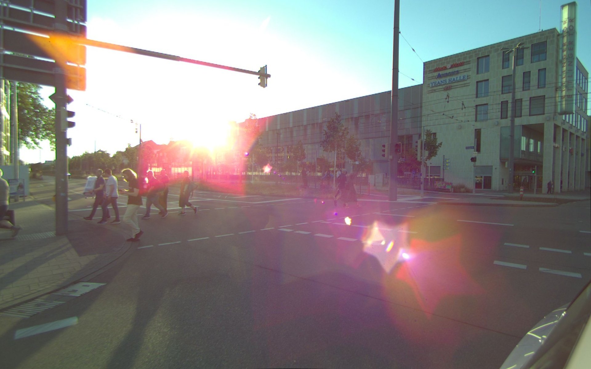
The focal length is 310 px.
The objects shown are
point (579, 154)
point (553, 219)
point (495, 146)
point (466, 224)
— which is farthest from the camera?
point (579, 154)

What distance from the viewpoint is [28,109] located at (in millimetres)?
38700

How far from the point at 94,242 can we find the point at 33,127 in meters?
49.8

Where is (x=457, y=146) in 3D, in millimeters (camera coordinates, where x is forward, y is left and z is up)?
(48759, -26454, 5293)

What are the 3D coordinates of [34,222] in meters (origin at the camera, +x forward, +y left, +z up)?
(10.24, 8.64, -1.33)

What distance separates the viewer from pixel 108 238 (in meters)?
7.51

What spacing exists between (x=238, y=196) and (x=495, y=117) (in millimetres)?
42597

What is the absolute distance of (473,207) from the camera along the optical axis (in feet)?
43.5

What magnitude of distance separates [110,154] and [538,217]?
81.5 m

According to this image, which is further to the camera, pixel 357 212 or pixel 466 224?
pixel 357 212

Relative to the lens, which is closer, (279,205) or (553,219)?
(553,219)

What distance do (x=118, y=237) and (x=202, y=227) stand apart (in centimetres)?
218

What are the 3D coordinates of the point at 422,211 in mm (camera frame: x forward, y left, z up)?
(12182, -5202, -1170)

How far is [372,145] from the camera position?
60.5 m

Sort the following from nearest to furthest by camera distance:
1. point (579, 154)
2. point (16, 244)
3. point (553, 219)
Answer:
1. point (16, 244)
2. point (553, 219)
3. point (579, 154)

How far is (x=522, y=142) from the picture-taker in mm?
42638

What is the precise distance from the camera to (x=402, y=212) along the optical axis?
472 inches

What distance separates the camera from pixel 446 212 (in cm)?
1189

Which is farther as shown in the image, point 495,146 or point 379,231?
point 495,146

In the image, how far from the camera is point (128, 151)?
5741 cm

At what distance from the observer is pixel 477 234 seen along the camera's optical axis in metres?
7.68

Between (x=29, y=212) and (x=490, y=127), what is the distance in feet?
173

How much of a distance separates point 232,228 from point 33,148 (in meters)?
49.2
